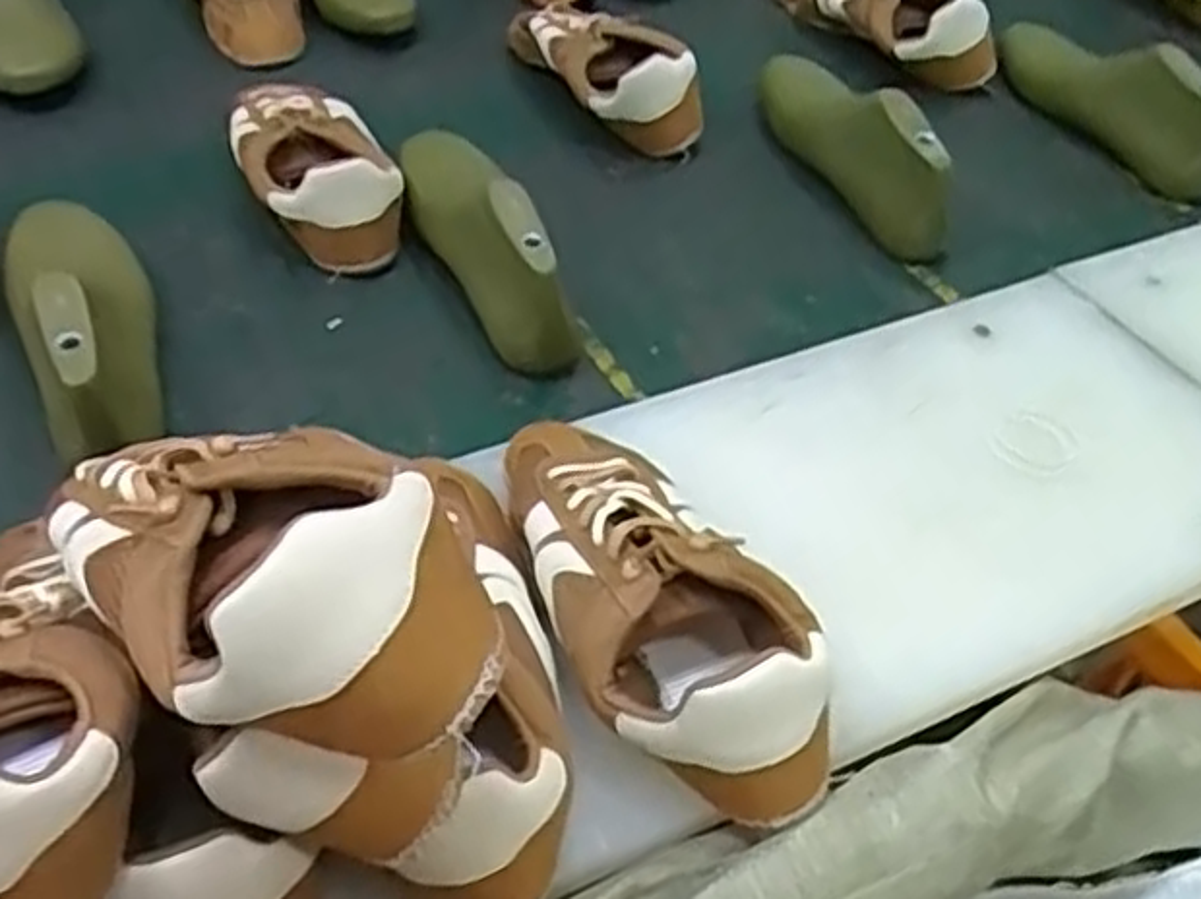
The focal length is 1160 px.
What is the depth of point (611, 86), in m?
0.977
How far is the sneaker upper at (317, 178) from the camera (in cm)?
87.5
